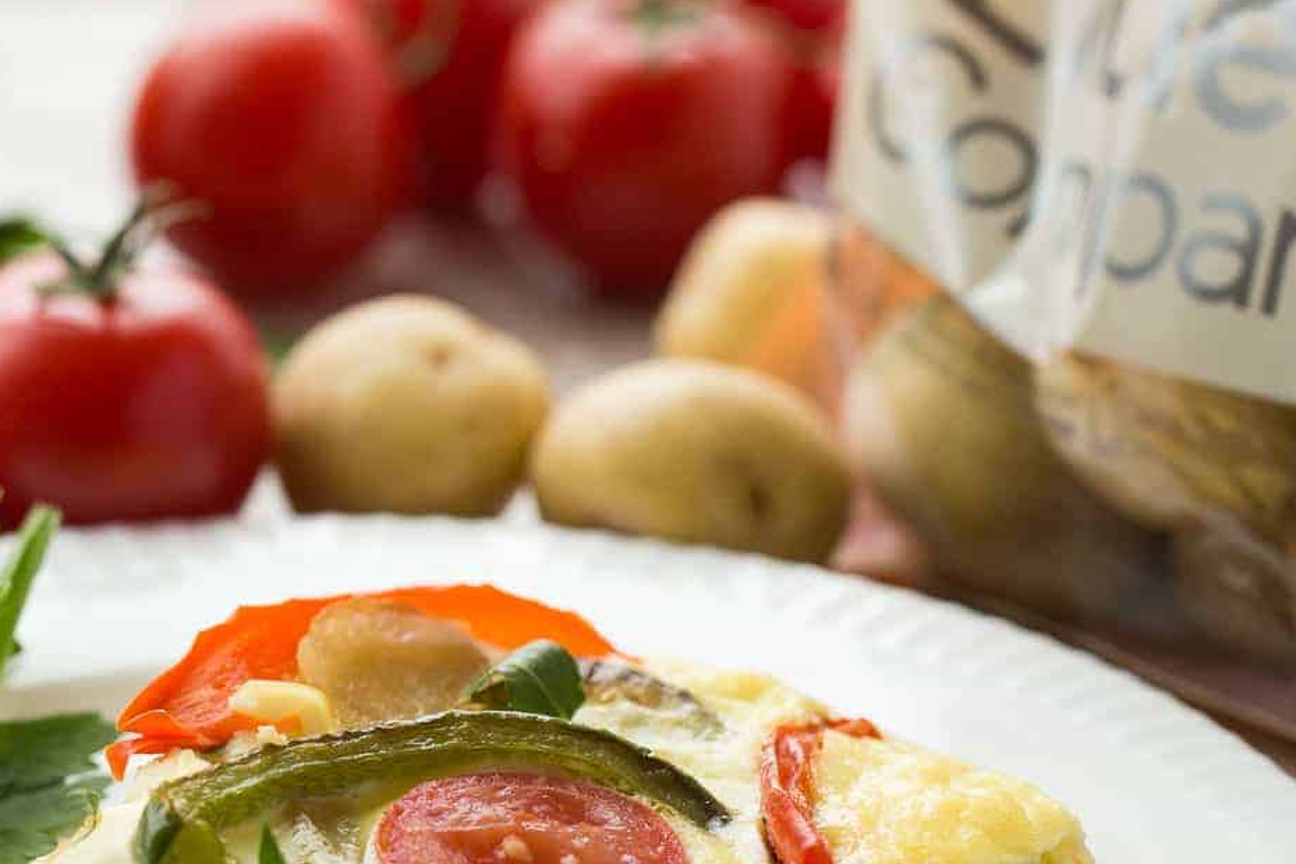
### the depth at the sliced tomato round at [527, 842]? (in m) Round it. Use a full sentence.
The distance from the camera to the sliced tomato round at [527, 842] is 0.42 m.

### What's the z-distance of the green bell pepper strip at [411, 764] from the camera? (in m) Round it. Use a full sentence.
Along the camera's viewing axis, the green bell pepper strip at [411, 764] is 0.42 m out.

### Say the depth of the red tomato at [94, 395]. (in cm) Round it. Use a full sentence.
The estimated depth of the red tomato at [94, 395] from the camera is 52 cm.

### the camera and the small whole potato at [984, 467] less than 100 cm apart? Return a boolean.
True

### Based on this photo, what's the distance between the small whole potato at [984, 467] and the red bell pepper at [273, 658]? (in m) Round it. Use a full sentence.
The red bell pepper at [273, 658] lies at a distance from the small whole potato at [984, 467] of about 0.11 m.

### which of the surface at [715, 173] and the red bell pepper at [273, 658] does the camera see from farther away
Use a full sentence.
Between the surface at [715, 173] and the red bell pepper at [273, 658], the more distant from the lens is the surface at [715, 173].

